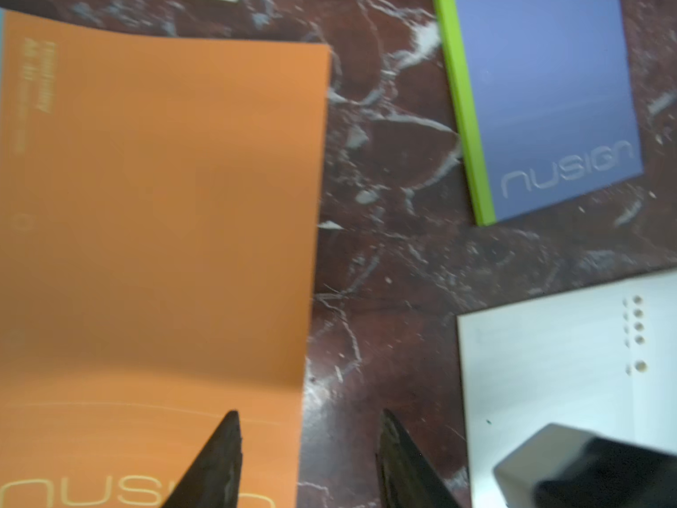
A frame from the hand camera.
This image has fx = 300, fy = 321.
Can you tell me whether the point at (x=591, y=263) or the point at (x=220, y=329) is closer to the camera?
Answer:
point at (x=220, y=329)
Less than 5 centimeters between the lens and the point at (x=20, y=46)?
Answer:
nope
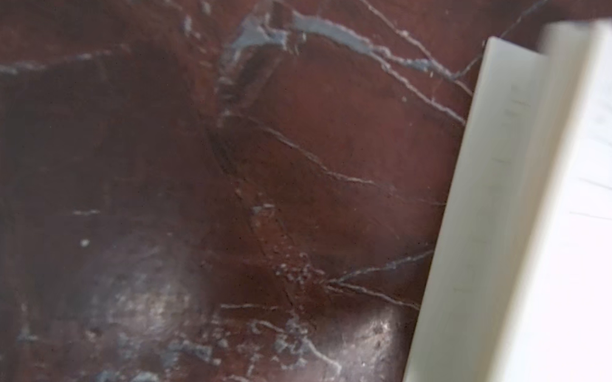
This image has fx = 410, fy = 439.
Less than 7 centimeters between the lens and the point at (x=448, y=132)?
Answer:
nope
